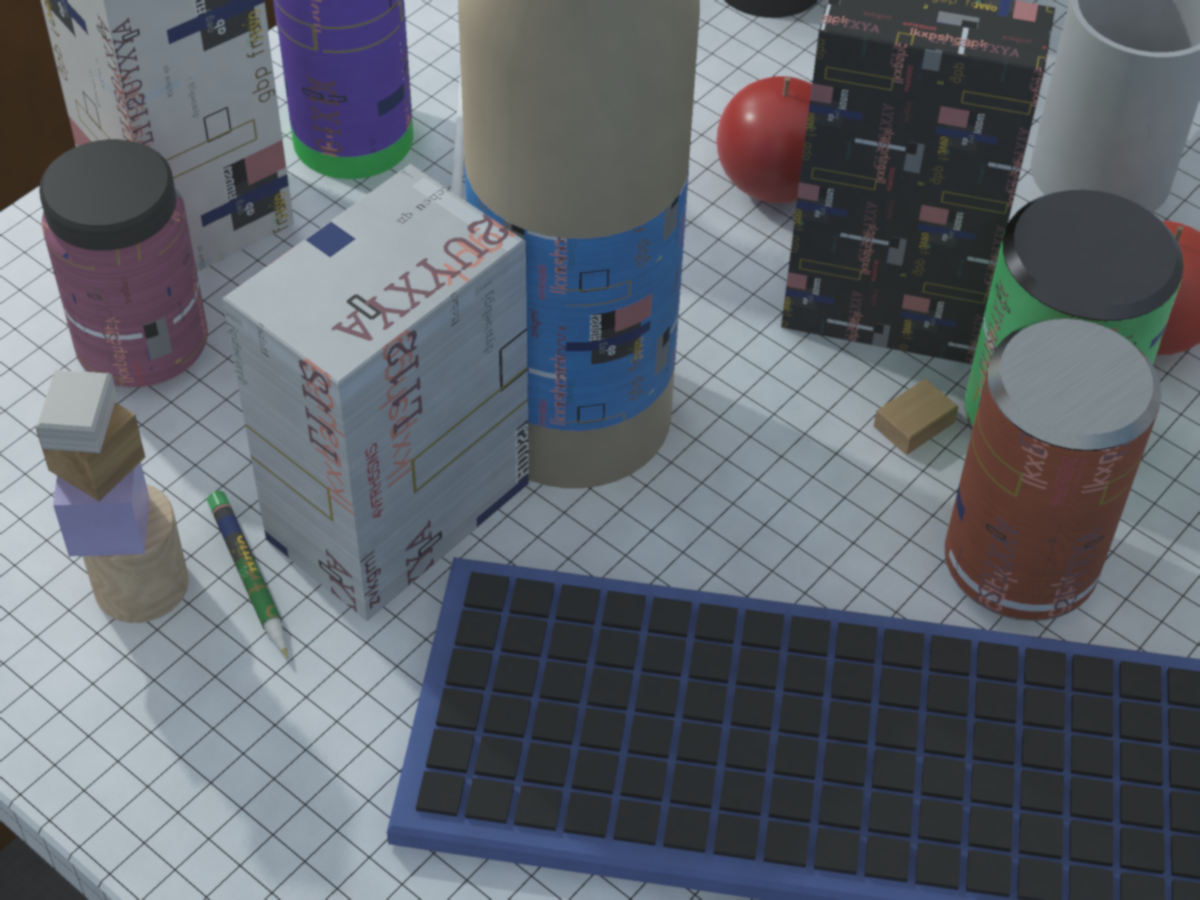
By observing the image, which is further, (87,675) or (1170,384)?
(1170,384)

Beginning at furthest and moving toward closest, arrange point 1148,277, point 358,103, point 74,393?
point 358,103
point 1148,277
point 74,393

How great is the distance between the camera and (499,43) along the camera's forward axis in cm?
73.6

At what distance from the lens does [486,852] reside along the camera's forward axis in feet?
2.606

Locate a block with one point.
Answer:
[915, 416]

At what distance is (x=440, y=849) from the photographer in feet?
2.619

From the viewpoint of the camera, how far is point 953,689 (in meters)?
0.832

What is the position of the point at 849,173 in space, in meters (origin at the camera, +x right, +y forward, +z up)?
(0.106, 0.890, 0.117)

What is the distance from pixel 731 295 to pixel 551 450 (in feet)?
0.473

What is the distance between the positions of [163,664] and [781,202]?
1.217ft

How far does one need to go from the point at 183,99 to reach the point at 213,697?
0.263 m

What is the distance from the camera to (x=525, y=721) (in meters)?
0.819

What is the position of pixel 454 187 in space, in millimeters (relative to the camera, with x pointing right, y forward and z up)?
(-71, 1021, 128)

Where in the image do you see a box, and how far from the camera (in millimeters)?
[912, 168], 879 millimeters

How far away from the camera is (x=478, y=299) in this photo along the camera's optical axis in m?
0.792

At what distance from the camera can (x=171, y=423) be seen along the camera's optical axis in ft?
3.057

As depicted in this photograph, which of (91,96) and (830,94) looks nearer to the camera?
(830,94)

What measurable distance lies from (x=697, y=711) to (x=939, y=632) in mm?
108

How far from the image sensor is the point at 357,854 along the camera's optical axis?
0.801 meters
